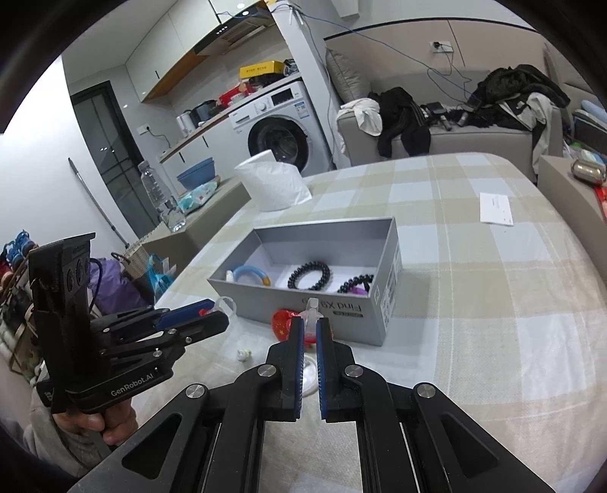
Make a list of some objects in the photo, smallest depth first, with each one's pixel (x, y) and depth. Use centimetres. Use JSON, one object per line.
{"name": "red plastic object", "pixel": [280, 323], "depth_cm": 20.1}
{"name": "black bead bracelet", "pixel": [366, 280], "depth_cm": 21.9}
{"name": "white card", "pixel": [495, 209], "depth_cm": 24.4}
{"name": "gray cardboard box", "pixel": [351, 248], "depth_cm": 24.8}
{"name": "blue bracelet", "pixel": [238, 272], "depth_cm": 26.7}
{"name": "black bead bracelet", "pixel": [321, 266], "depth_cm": 27.4}
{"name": "white toilet paper roll", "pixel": [271, 185], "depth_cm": 47.3}
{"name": "clear plastic bottle", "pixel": [167, 206], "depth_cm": 51.3}
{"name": "blue plastic basin", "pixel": [203, 172], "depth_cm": 74.7}
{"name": "gray sofa", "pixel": [420, 83], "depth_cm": 112.2}
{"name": "yellow box", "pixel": [269, 66], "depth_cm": 112.4}
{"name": "white washing machine", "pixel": [283, 121], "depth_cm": 125.7}
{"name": "red plastic object", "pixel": [225, 99], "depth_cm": 154.9}

